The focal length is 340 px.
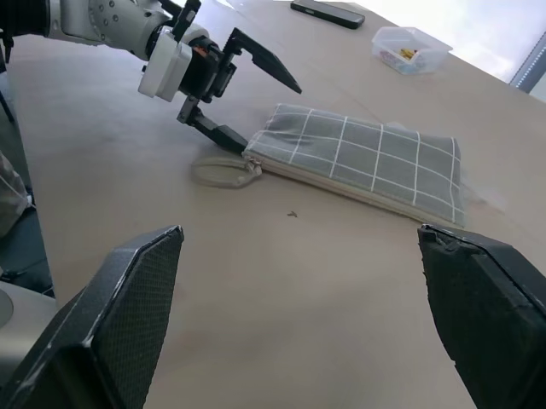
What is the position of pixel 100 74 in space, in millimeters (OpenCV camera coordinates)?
(-207, -158, 410)

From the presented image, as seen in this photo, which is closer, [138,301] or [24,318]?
[138,301]

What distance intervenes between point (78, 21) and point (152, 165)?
0.480ft

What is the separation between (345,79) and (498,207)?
0.292 meters

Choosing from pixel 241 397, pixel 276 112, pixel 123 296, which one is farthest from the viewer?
pixel 276 112

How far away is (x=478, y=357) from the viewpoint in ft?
0.229

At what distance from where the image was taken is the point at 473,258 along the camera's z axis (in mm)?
72

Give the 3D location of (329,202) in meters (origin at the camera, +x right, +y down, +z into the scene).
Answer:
(0.058, -0.001, 0.317)

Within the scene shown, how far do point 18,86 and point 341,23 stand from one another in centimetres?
62.9

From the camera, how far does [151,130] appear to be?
34.9 centimetres

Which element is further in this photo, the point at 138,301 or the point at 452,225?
the point at 452,225

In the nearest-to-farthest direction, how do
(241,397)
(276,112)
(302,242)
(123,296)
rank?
(123,296)
(241,397)
(302,242)
(276,112)

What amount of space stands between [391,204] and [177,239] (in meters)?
0.261

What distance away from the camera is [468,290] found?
0.073 meters

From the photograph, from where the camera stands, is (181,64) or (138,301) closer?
(138,301)

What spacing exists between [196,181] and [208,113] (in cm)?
11.9

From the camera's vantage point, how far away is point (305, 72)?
1.720 feet

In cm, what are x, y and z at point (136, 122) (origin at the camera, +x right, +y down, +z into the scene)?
(-14.0, -8.6, 35.5)

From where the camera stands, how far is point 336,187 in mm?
320

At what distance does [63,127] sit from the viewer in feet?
1.080

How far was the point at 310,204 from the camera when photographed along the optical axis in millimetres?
310

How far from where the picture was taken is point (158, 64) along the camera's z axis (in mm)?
276

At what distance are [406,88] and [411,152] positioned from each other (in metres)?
0.261
